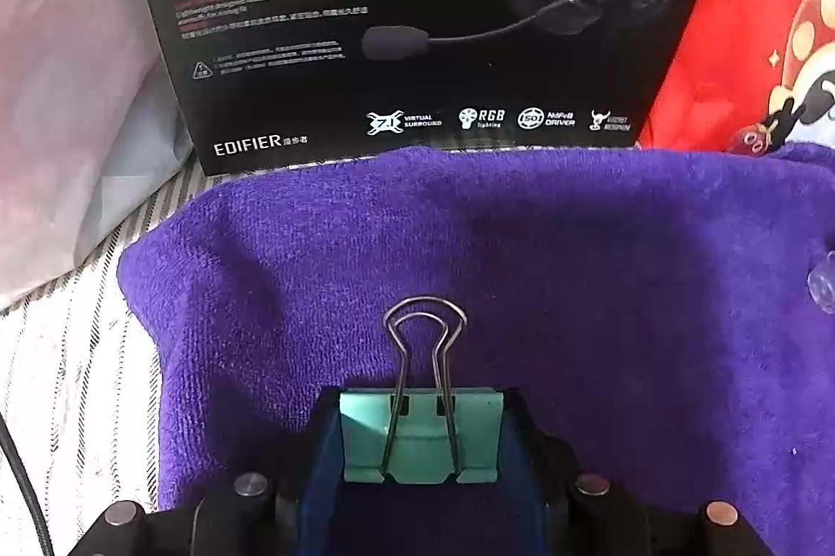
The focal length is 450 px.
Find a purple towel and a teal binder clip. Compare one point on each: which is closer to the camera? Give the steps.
Purple towel: pixel (634, 291), depth ≈ 15.0 cm
Teal binder clip: pixel (409, 435), depth ≈ 10.9 cm
Compare the depths: 10.9 < 15.0
Closer to the camera: teal binder clip
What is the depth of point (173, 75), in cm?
13.1
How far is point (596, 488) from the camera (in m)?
0.07
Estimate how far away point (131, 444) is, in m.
0.12
